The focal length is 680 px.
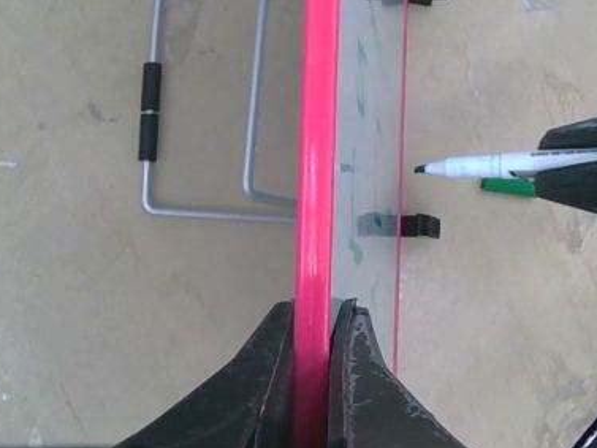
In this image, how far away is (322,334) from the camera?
11.4 cm

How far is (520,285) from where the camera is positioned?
44.9cm

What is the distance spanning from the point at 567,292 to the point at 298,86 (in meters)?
0.232

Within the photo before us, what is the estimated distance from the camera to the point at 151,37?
0.388 m

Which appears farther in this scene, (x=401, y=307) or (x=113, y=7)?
(x=401, y=307)

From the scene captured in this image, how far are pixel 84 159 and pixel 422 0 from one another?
0.226 meters

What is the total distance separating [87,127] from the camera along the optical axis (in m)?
0.381

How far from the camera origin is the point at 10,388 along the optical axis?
0.372 m

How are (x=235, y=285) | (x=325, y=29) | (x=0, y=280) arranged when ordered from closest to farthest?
(x=325, y=29)
(x=0, y=280)
(x=235, y=285)

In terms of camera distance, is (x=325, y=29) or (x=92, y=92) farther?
(x=92, y=92)

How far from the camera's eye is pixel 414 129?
1.409 ft

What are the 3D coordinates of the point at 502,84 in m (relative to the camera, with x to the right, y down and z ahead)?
(0.138, -0.094, 0.446)

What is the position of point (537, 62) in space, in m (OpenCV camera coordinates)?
(0.165, -0.111, 0.453)

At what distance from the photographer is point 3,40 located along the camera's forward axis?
371 millimetres

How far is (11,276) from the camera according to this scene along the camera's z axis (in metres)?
0.372

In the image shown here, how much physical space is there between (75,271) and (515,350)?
0.281m

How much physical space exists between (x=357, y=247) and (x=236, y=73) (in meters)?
0.265

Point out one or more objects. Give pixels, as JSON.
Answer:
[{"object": "wire stand", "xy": [151, 113]}]
